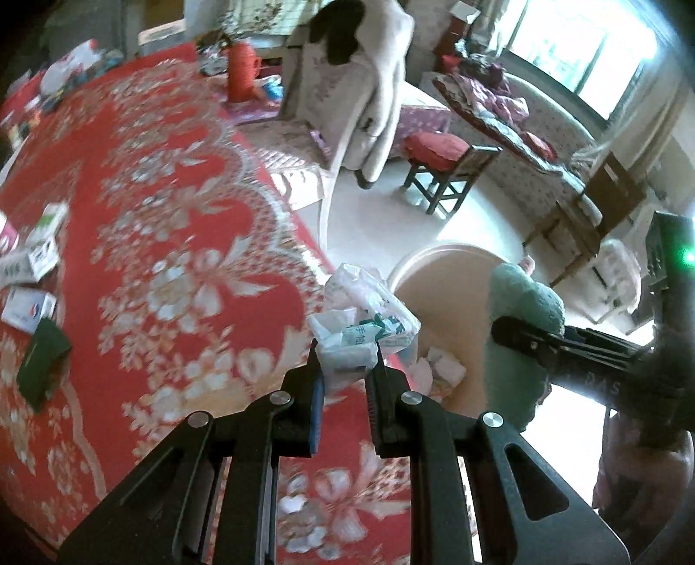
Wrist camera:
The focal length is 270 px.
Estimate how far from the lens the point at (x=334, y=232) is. 122 cm
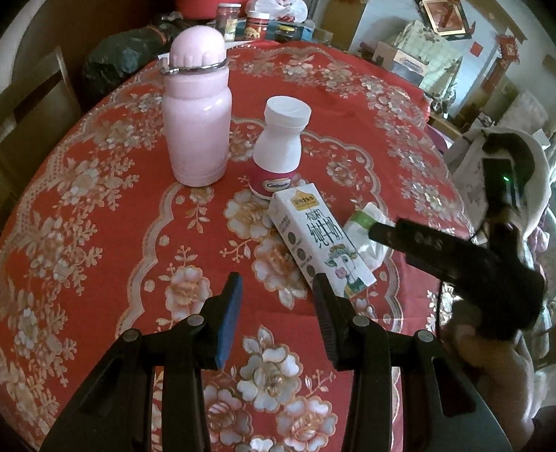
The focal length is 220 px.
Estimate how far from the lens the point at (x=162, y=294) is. 17 cm
